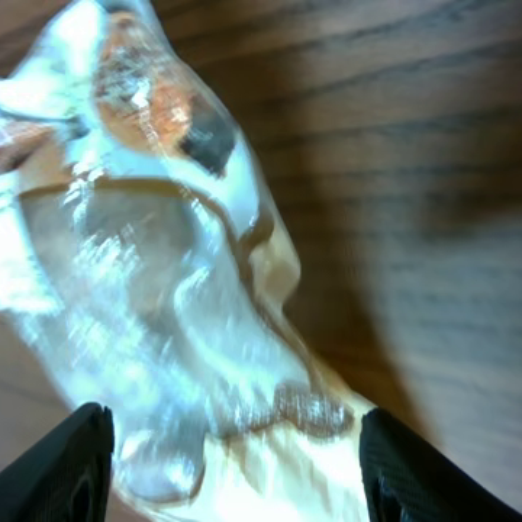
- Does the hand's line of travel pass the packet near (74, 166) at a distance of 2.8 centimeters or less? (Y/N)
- N.
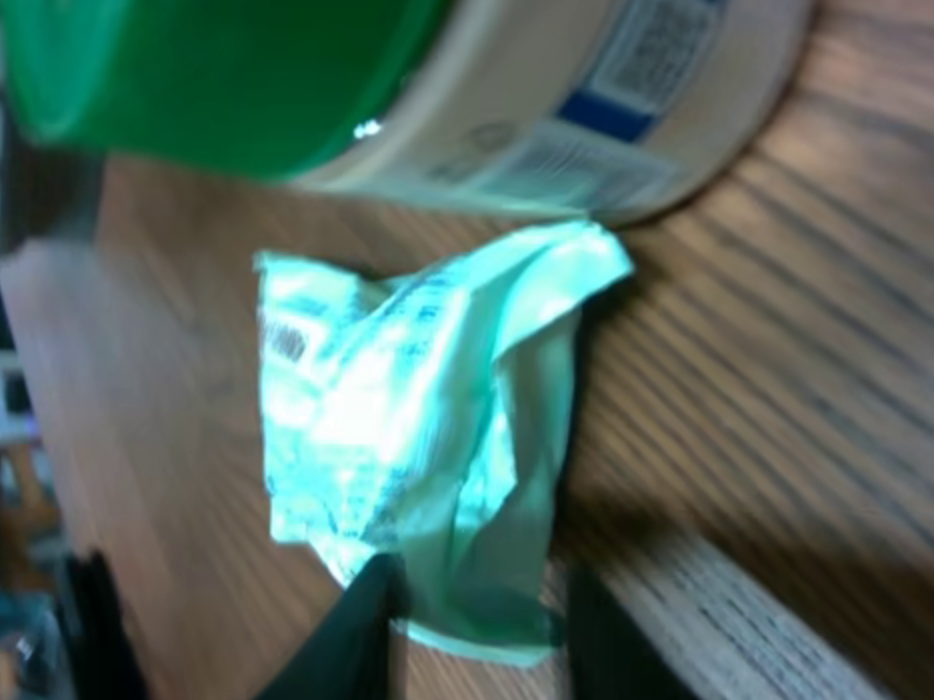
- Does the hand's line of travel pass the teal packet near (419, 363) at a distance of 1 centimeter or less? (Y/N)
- N.
